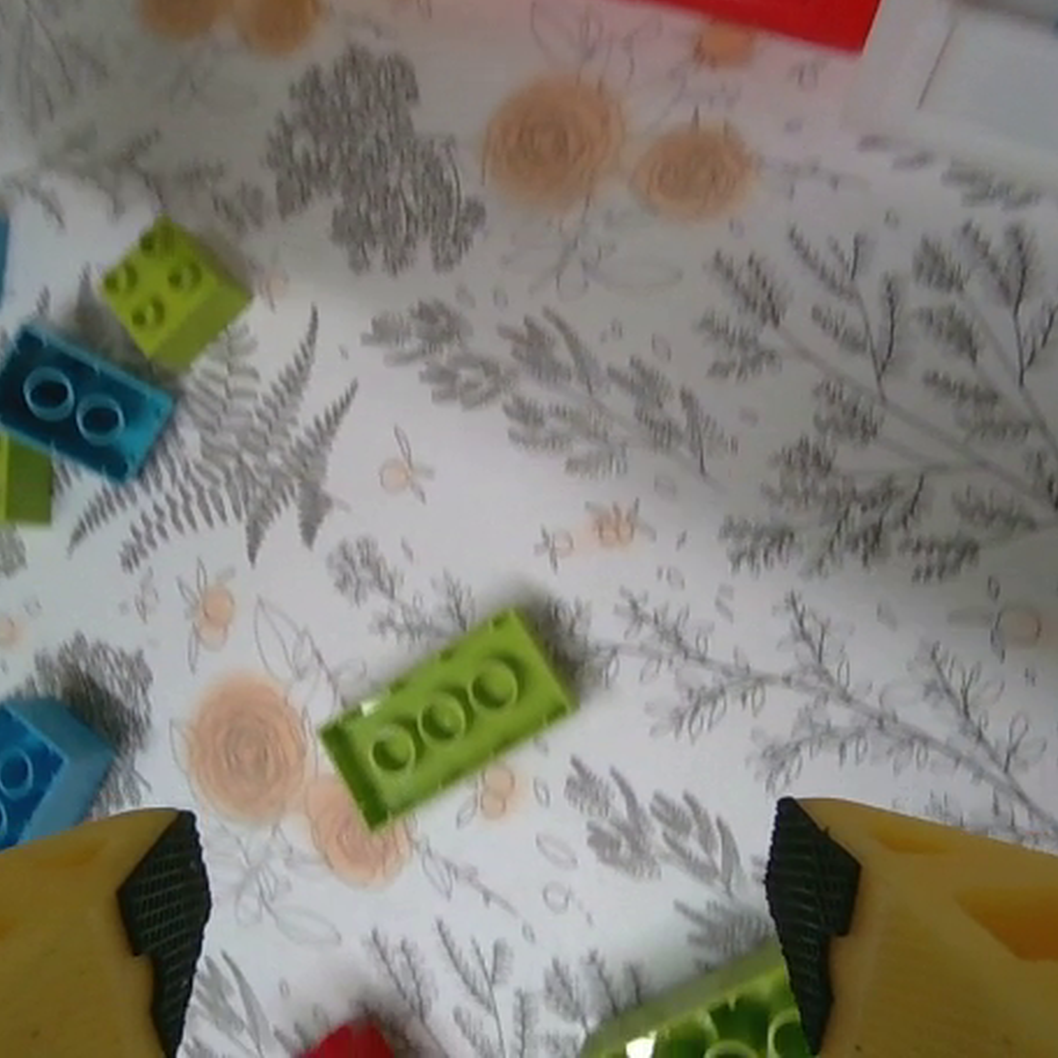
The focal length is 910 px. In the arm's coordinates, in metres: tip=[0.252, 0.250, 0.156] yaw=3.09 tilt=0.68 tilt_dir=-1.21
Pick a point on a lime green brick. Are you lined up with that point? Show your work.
Lime green brick: at (168, 291)
Where the gripper would land if it went straight down: (657, 734)
Error right in the image ≈ -0.133 m
Error up in the image ≈ 0.127 m
Image right, in the arm's axes = (cos(yaw), sin(yaw)) = (cos(3.09), sin(3.09)) = (-0.999, 0.052)
Image up, in the arm's axes = (-sin(yaw), cos(yaw)) = (-0.052, -0.999)
Move = error right * image right + error up * image up = -0.133 * (-0.999, 0.052) + 0.127 * (-0.052, -0.999) = (0.126, -0.134) m
New position = tip + move = (0.252, 0.250) + (0.126, -0.134) = (0.378, 0.116) m
Length of the move = sqrt(0.126^2 + (-0.134)^2) = 0.184 m
Lined up (within 0.02 m)? 0.184 >= 0.02, so no
